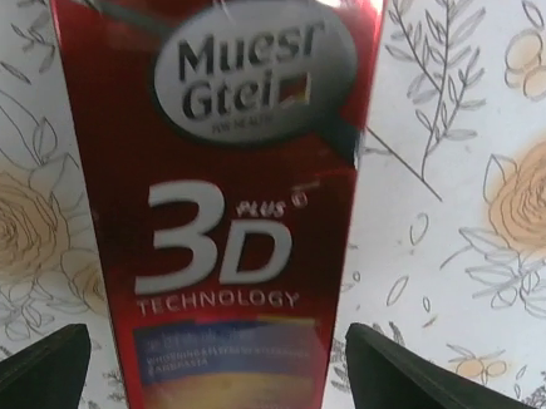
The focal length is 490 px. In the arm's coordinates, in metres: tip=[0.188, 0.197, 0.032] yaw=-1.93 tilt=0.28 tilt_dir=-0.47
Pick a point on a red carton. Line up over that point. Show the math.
Red carton: pixel (217, 87)
Where the gripper would land: (215, 334)
Offset right in the image ≈ 0.001 m
Offset up in the image ≈ 0.077 m
Image right, in the arm's axes = (cos(yaw), sin(yaw)) = (cos(-1.93), sin(-1.93)) = (-0.352, -0.936)
Image up, in the arm's axes = (-sin(yaw), cos(yaw)) = (0.936, -0.352)
Move = offset right · image right + offset up · image up = 0.001 · (-0.352, -0.936) + 0.077 · (0.936, -0.352) = (0.072, -0.028) m
Goal = tip + move = (0.188, 0.197) + (0.072, -0.028) = (0.260, 0.169) m
Length of the move = √(0.072² + (-0.028)²) = 0.077 m
Lined up to begin with (within 0.02 m)? 0.077 ≥ 0.02, so no
